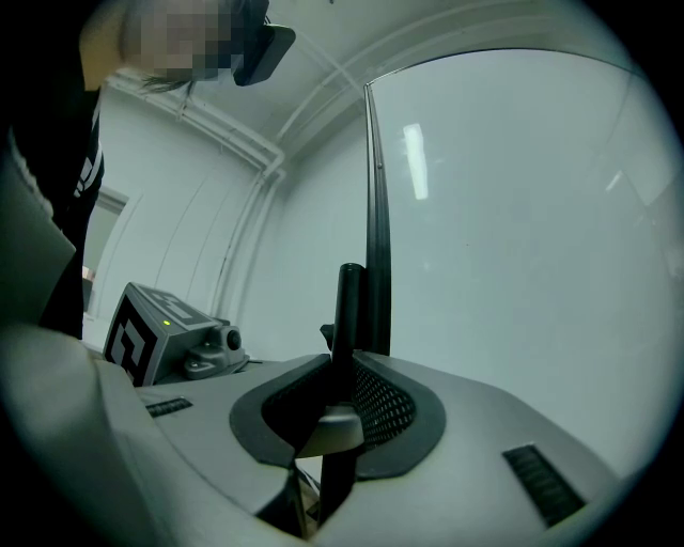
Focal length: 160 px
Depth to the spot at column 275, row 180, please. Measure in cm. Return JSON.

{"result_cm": 154.1}

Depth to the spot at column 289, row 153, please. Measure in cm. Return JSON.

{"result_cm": 163.9}

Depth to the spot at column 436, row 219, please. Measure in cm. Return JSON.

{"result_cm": 53.2}

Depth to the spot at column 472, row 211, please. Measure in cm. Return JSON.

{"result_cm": 43.7}

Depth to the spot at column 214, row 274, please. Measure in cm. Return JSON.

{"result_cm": 108.2}

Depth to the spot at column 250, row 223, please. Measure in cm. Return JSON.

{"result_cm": 136.0}

